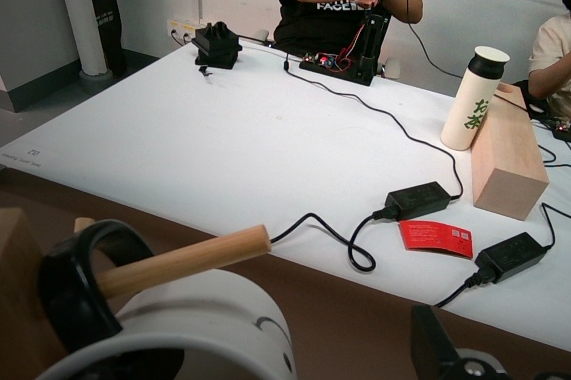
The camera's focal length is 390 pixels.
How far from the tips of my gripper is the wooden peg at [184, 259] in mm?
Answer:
62
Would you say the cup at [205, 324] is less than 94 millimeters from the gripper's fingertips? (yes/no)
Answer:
Yes
